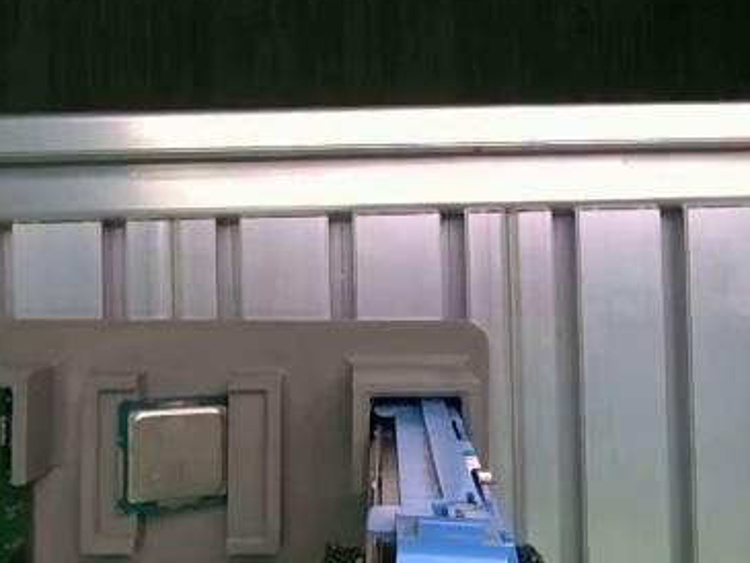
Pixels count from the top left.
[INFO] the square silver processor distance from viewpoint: 26.5 cm.
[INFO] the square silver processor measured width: 3.2 cm.
